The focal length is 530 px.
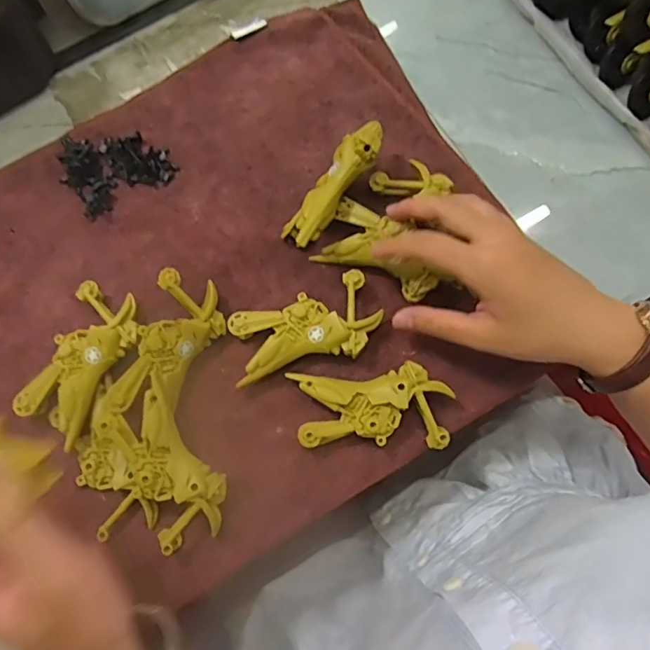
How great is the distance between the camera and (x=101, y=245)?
38.5 centimetres

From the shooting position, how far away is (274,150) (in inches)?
15.77

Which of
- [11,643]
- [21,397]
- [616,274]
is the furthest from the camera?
[616,274]

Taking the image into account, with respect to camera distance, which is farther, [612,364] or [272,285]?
[272,285]

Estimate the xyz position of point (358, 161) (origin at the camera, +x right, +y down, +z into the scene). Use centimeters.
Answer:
(2.3, -10.9, 35.6)

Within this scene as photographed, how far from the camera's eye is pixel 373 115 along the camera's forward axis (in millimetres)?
405

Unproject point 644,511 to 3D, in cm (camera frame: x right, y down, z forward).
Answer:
(13.7, 8.0, 23.4)

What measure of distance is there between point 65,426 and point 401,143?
0.309m

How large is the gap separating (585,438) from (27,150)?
51.3cm

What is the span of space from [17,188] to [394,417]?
322mm

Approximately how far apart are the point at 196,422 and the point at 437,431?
0.158 meters

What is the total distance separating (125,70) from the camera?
42.3 centimetres

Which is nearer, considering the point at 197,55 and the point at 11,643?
the point at 11,643

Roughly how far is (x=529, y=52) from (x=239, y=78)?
22.9cm

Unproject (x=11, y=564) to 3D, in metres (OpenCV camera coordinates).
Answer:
(-0.119, 0.091, 0.200)

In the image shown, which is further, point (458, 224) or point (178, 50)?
point (178, 50)

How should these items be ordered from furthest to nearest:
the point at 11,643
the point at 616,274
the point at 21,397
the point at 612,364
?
the point at 616,274 → the point at 21,397 → the point at 612,364 → the point at 11,643

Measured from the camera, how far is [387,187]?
377mm

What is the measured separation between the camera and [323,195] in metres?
0.352

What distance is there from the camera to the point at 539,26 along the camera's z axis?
1.383 ft

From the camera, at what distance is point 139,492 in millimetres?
325

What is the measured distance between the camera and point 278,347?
0.350m

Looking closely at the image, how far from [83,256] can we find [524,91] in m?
0.360
